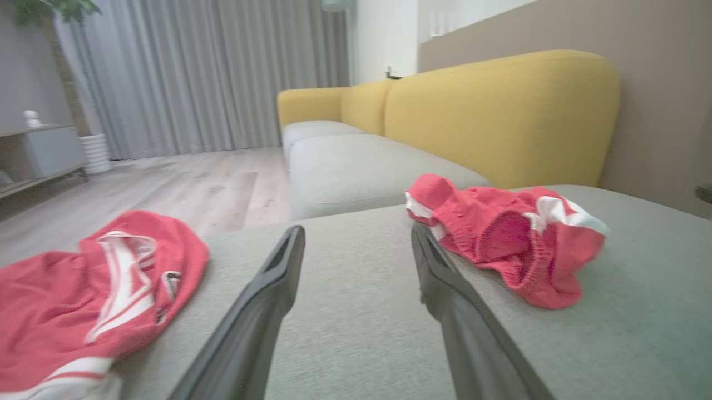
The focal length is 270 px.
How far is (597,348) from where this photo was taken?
0.717ft

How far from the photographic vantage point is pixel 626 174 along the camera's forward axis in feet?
2.515

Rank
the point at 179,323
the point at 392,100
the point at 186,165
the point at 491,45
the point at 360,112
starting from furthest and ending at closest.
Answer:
the point at 186,165 → the point at 360,112 → the point at 392,100 → the point at 491,45 → the point at 179,323

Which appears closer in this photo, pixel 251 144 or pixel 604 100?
pixel 604 100

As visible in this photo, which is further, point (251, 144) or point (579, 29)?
point (251, 144)

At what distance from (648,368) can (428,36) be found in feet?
6.716

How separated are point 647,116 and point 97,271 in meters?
1.198

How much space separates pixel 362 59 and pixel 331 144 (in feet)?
6.933

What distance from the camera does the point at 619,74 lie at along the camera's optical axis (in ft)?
2.458

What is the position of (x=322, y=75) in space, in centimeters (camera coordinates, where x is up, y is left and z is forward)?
(174.7, 43.4, 343.8)

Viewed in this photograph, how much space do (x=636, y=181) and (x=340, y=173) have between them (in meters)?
0.853

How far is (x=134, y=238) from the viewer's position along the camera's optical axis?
0.316 metres

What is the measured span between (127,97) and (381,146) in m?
3.363

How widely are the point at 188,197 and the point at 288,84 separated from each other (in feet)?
7.219

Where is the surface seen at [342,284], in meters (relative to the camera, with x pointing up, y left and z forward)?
(-0.076, 0.014, 0.290)

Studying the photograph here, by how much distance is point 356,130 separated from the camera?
1.906 meters

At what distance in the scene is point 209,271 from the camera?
32.4 cm

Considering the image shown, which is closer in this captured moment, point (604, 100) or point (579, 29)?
point (604, 100)

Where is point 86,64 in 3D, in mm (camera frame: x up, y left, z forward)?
(1591, 2891, 2733)

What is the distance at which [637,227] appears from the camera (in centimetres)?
39.9

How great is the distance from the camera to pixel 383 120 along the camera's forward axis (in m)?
1.759

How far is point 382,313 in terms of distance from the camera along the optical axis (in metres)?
0.252

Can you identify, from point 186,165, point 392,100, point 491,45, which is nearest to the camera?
point 491,45
